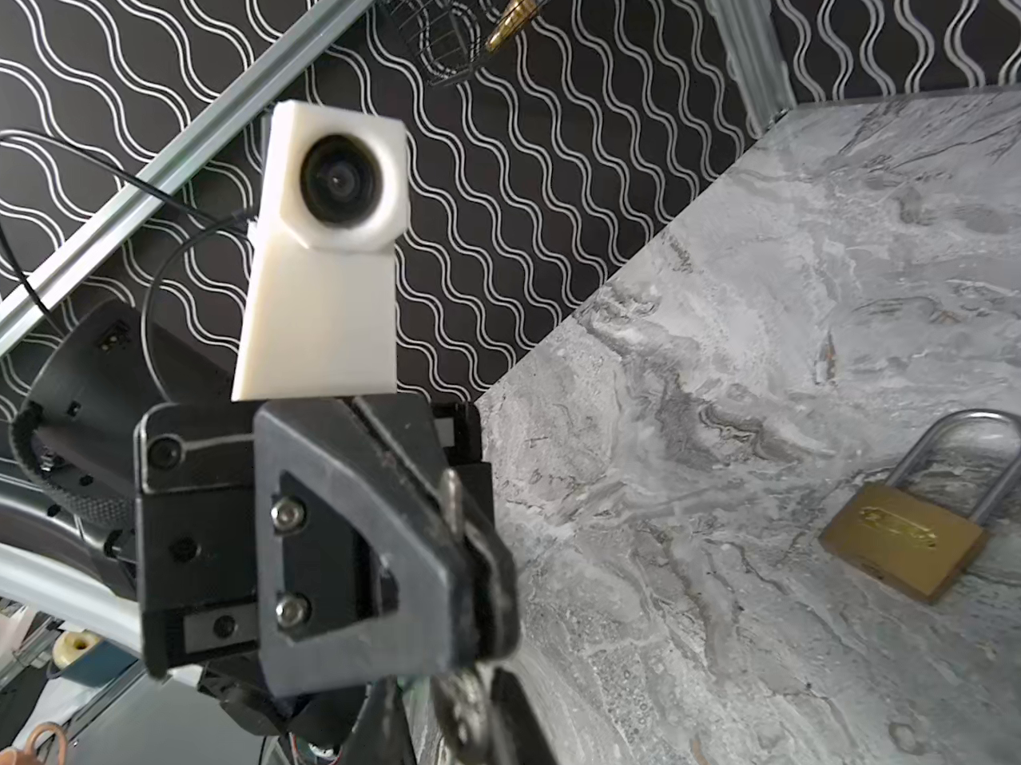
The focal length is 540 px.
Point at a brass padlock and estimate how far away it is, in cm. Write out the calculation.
Location: (891, 533)
Edge pixels: (870, 574), (1015, 414)
Size in pixels = sqrt((1015 - 870)**2 + (574 - 414)**2) = 216 px
Real size ~ 12.0 cm
Distance from the camera = focal length * real size / size in pixels = 540 * 12.0 / 216 = 30.0 cm
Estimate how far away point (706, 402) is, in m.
0.44
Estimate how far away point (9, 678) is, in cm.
101.1
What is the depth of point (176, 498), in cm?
13.2
